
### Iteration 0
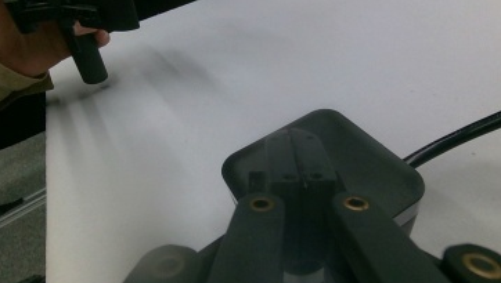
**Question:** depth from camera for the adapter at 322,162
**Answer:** Approximately 8.3 cm.


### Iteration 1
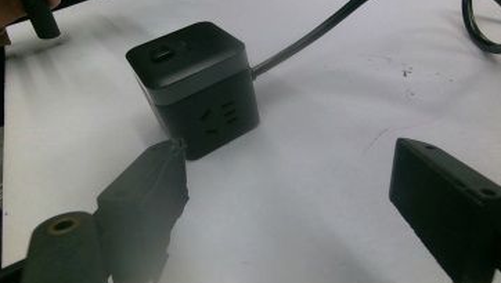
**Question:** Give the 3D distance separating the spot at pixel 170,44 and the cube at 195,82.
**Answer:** Approximately 4.0 cm.

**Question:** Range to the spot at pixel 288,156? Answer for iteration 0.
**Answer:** Approximately 8.8 cm.

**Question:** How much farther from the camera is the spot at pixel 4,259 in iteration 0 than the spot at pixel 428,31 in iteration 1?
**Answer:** 81.6 cm.

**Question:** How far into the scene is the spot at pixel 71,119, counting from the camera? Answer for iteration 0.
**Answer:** Approximately 28.7 cm.

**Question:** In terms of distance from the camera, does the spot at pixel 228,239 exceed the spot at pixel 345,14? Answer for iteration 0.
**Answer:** No.

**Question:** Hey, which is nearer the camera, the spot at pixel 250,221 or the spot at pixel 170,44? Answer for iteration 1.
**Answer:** The spot at pixel 250,221.

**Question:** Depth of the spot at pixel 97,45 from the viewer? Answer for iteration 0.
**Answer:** Approximately 28.6 cm.

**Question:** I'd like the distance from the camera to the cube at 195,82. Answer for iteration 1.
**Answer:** Approximately 15.9 cm.

